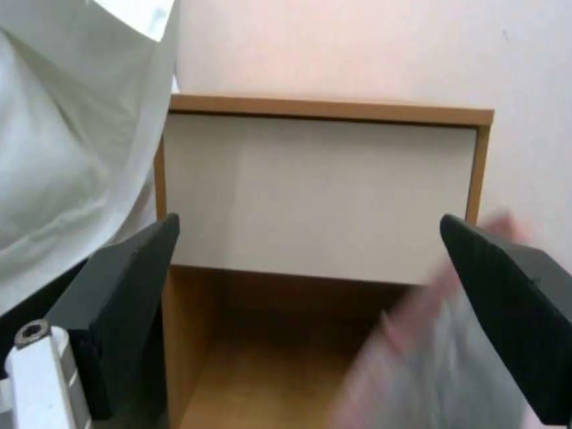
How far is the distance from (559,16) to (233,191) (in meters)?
0.691

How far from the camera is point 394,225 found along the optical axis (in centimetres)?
39.5

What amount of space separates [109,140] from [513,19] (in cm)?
74.0

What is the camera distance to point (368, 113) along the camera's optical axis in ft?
1.146

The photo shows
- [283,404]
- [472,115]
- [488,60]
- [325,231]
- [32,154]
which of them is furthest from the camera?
[488,60]

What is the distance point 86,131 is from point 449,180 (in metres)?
0.371

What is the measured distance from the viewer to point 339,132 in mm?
373

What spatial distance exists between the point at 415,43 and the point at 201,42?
0.445 metres

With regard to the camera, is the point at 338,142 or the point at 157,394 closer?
the point at 338,142

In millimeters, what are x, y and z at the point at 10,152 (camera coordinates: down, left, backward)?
(-30, 174, -199)

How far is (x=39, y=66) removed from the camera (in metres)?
0.225

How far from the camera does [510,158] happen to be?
69.2 centimetres

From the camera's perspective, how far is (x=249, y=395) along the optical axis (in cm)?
56.5

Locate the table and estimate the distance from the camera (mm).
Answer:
(318, 196), 393 mm

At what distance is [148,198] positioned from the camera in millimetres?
432

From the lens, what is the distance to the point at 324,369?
624 mm

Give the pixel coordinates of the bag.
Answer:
[425, 368]

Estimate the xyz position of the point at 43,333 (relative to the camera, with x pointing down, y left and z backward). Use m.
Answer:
(0.020, 0.055, -0.072)

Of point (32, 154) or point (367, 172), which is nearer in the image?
point (32, 154)
